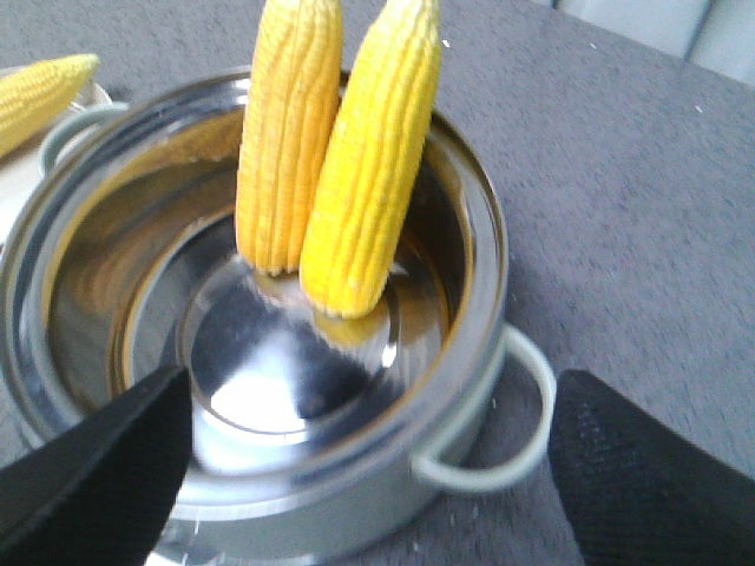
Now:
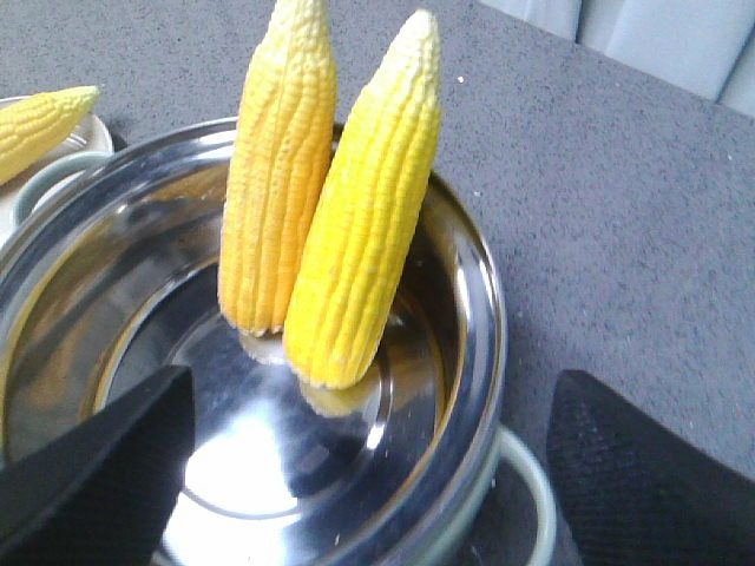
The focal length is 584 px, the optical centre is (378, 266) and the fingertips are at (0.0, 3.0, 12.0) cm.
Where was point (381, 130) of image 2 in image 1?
[389, 64]
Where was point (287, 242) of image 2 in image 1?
[301, 180]
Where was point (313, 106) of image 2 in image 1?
[324, 47]
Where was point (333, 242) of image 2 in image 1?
[346, 173]
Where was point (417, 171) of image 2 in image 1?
[422, 104]
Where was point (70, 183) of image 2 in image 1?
[93, 132]
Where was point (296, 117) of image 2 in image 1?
[309, 57]
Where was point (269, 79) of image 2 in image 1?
[284, 21]
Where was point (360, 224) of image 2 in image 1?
[371, 155]
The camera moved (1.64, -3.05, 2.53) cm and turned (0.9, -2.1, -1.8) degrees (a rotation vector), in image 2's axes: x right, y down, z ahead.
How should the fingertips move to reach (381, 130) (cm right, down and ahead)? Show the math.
Same point in image 1: (389, 64)
Lens distortion: small
Corrected for the turn = (389, 64) rotated by (-0.9, 2.1, 1.8) degrees = (416, 75)
Disparity in y = 75 - 130 = -55 px
Pixels from centre = 75 - 266 = -191 px
Depth = (focal length · move down - pixels from centre · move ahead) / disparity = (584 · (-3.05) - (-191) · 2.53) / (-55) = (-1781.2 - (-483.23)) / (-55) = -1297.97 / (-55) = 23.6 cm
Right of the camera = (x - centre x) · depth / focal length = (381 - 378) · 23.6 / 584 = 0.1 cm
Down from the camera = (y - centre y) · depth / focal length = (130 - 266) · 23.6 / 584 = -5.5 cm
Offset = (right, down, depth) - fingertips = (0.1, -5.5, 23.6) - (0.0, 3.0, 12.0) = (0.1, -8.5, 11.6) cm
Between the fingers? no
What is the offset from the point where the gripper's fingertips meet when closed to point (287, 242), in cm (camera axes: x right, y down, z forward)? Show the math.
Same point in image 1: (301, 180)
Lens distortion: small
Corrected for the turn = (301, 180) rotated by (-0.9, 2.1, 1.8) degrees = (325, 188)
Disparity in y = 188 - 242 = -54 px
Pixels from centre = 188 - 266 = -78 px
Depth = (focal length · move down - pixels from centre · move ahead) / disparity = (584 · (-3.05) - (-78) · 2.53) / (-54) = (-1781.2 - (-197.34)) / (-54) = -1583.86 / (-54) = 29.3 cm
Right of the camera = (x - centre x) · depth / focal length = (287 - 378) · 29.3 / 584 = -4.6 cm
Down from the camera = (y - centre y) · depth / focal length = (242 - 266) · 29.3 / 584 = -1.2 cm
Offset = (right, down, depth) - fingertips = (-4.6, -1.2, 29.3) - (0.0, 3.0, 12.0) = (-4.6, -4.2, 17.3) cm
Between the fingers? no
